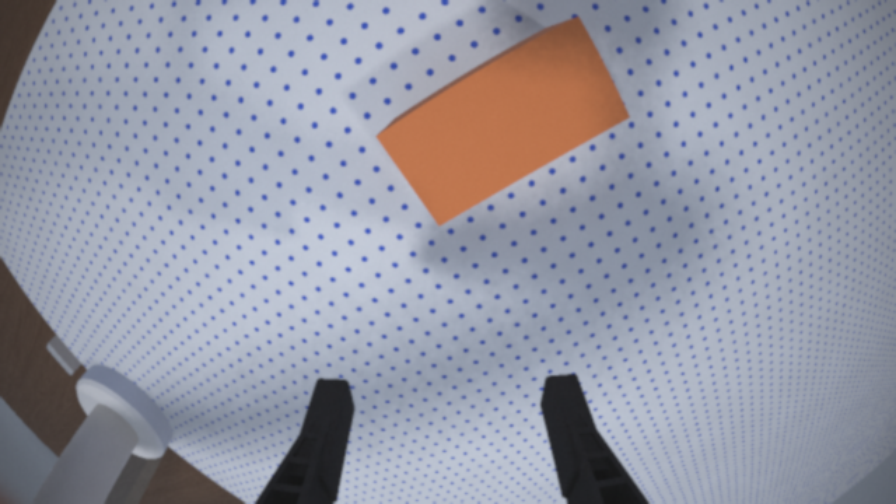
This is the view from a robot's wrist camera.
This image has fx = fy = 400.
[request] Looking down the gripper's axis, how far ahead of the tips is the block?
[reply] 0.035 metres
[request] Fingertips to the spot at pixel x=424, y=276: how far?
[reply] 0.076 metres
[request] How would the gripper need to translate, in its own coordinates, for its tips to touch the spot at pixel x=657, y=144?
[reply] right: 0.086 metres, up: 0.054 metres, forward: 0.073 metres
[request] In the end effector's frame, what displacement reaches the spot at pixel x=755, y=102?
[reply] right: 0.137 metres, up: 0.079 metres, forward: 0.072 metres
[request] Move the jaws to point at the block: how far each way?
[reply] right: 0.016 metres, up: 0.065 metres
